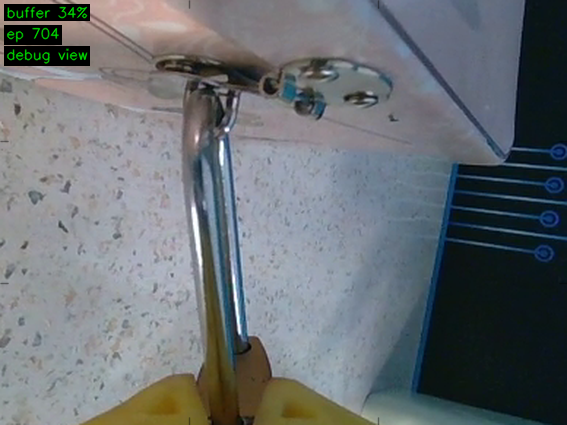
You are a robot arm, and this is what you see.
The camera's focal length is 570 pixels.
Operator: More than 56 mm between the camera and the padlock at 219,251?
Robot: Yes
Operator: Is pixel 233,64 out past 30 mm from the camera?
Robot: Yes
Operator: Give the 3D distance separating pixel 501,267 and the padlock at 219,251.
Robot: 594 mm
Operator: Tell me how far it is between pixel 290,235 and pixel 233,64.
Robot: 190 mm
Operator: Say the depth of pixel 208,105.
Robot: 77 mm
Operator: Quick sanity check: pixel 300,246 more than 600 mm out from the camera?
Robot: No
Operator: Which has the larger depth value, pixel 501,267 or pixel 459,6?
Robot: Pixel 501,267
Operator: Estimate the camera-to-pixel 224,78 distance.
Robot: 77 mm
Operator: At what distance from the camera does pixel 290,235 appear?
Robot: 264 mm
